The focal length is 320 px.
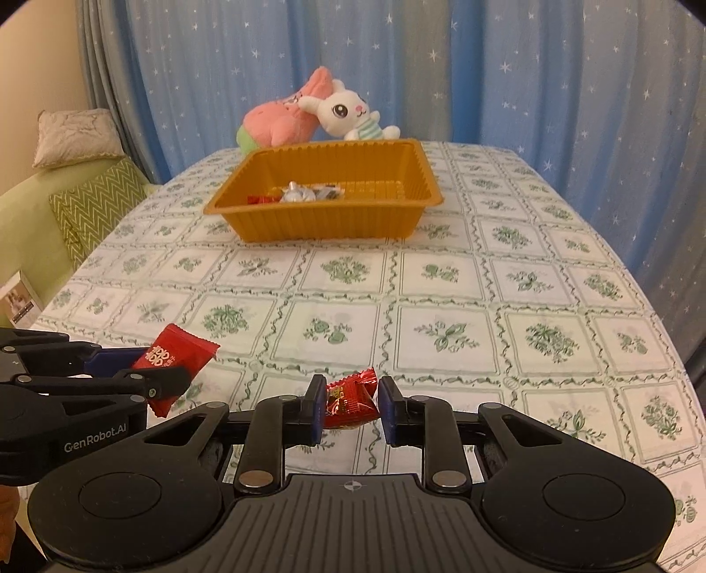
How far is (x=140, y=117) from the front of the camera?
1.035 meters

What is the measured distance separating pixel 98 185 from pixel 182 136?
40.0cm

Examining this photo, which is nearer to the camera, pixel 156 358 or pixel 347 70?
pixel 156 358

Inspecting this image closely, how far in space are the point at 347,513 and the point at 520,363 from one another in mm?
234

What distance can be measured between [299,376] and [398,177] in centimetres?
36.7

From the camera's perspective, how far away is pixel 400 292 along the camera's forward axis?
31.2 centimetres

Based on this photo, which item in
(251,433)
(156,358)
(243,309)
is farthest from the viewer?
(243,309)

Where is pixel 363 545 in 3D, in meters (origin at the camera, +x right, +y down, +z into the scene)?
(0.002, 0.037, 0.041)

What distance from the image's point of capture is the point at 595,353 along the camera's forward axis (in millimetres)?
236

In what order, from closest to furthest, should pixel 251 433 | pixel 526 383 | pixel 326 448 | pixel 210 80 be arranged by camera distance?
pixel 251 433, pixel 326 448, pixel 526 383, pixel 210 80

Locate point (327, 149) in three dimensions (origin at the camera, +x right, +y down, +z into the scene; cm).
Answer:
(-3.9, -24.2, 47.1)

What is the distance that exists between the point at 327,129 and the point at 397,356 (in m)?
0.475

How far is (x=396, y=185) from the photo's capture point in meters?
0.481

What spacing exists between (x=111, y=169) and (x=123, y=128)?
10.16 inches

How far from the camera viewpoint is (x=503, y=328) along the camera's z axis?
10.60 inches

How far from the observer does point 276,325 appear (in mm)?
289

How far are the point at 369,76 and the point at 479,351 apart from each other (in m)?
0.814

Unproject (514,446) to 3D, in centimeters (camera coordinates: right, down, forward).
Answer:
(3.7, 3.3, 6.4)

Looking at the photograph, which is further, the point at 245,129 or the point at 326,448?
the point at 245,129

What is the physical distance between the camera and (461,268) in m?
0.334

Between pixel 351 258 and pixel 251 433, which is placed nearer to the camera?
pixel 251 433

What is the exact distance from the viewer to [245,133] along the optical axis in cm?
54.3

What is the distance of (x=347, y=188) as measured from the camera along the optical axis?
0.484 meters
